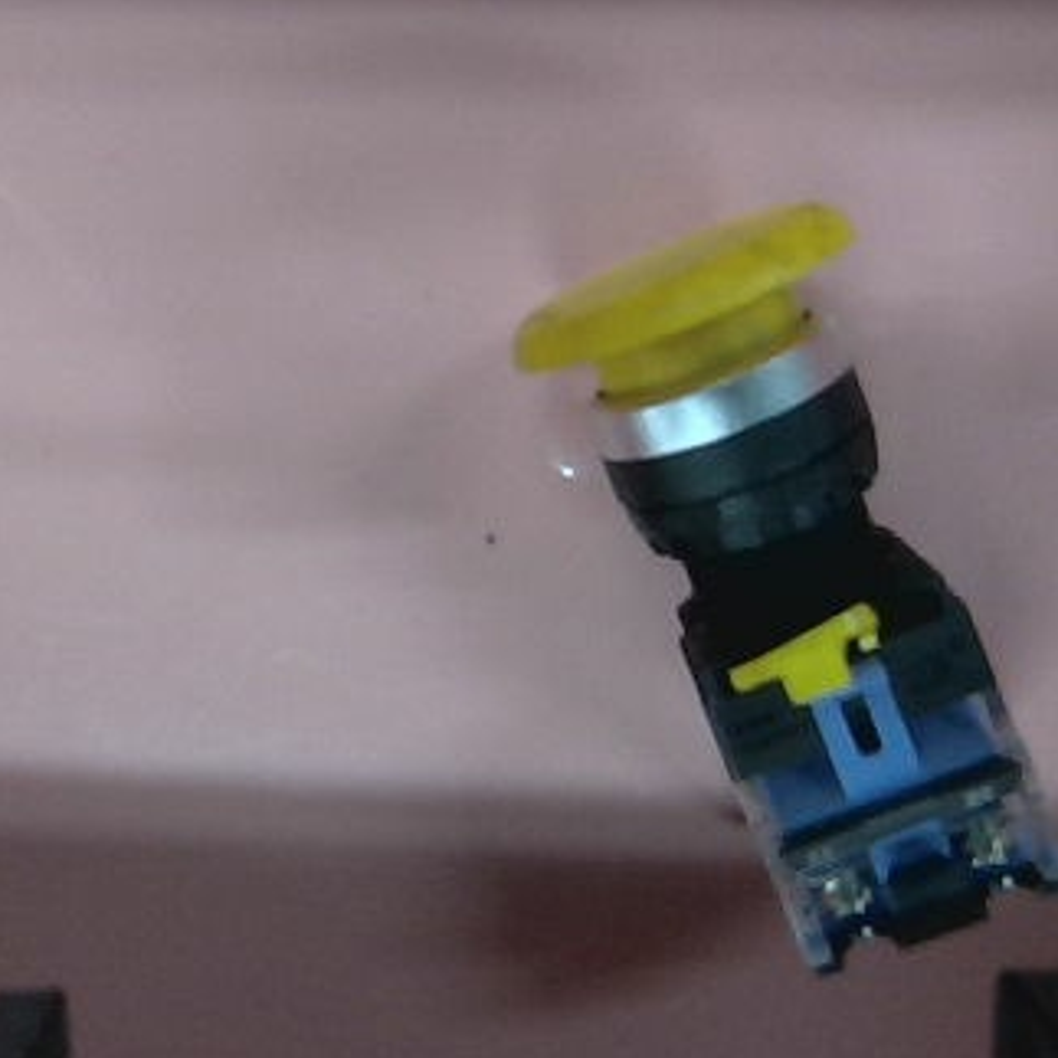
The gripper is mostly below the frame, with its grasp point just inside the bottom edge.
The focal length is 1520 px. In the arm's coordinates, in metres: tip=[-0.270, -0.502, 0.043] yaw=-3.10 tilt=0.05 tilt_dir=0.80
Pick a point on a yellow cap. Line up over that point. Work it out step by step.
Yellow cap: at (699, 309)
Where the gripper would land: (514, 864)
Error right in the image ≈ 0.018 m
Error up in the image ≈ 0.074 m
Image right, in the arm's axes = (cos(yaw), sin(yaw)) = (cos(-3.10), sin(-3.10)) = (-0.999, -0.042)
Image up, in the arm's axes = (-sin(yaw), cos(yaw)) = (0.042, -0.999)
Move = error right × image right + error up × image up = 0.018 × (-0.999, -0.042) + 0.074 × (0.042, -0.999) = (-0.015, -0.075) m
New position = tip + move = (-0.270, -0.502) + (-0.015, -0.075) = (-0.285, -0.577) m
Distance to move = √((-0.015)² + (-0.075)²) = 0.076 m
Lined up before the move (within 0.02 m)? 0.076 ≥ 0.02, so no
